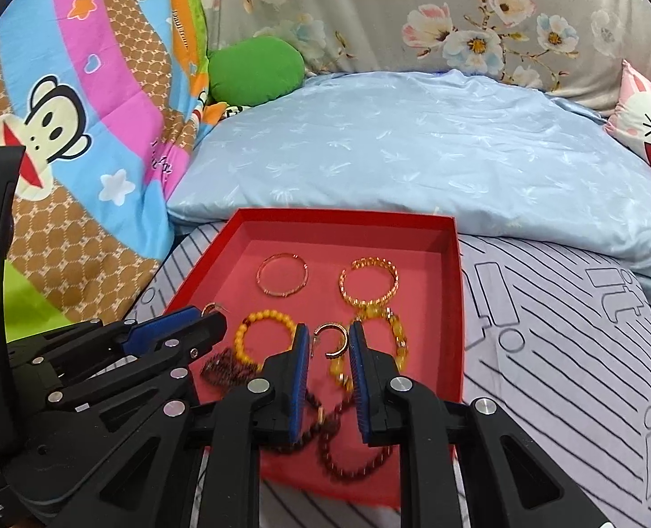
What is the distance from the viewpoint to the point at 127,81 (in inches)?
13.73

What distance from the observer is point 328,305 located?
10.10 inches

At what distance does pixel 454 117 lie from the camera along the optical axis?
47.2 centimetres

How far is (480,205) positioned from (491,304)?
11.5cm

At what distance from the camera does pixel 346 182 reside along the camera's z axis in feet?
1.105

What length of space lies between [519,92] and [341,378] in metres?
0.973

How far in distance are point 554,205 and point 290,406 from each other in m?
0.371

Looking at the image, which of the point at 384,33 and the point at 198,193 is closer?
the point at 198,193

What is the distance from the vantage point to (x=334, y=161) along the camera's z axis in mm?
381

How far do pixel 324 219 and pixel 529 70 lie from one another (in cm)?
101.1

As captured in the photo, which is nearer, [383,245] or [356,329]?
[356,329]

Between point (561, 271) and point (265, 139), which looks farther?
point (265, 139)

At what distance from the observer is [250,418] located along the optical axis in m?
0.064

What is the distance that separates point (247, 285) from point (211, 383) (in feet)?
0.374

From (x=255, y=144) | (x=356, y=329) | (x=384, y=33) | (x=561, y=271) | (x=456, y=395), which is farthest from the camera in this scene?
(x=384, y=33)

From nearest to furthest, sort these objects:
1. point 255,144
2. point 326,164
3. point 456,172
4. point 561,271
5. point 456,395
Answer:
point 456,395 < point 561,271 < point 456,172 < point 326,164 < point 255,144

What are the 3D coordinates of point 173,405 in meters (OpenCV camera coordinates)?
(-0.044, 0.041, 0.064)

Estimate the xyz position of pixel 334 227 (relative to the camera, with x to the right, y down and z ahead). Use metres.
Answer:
(0.009, -0.039, 0.294)

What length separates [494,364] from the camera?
0.184m

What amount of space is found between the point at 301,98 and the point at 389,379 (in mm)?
830

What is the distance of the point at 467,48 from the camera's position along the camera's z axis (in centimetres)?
63.6

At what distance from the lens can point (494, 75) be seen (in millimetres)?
681

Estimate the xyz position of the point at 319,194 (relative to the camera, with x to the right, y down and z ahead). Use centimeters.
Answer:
(-0.7, -8.2, 32.3)
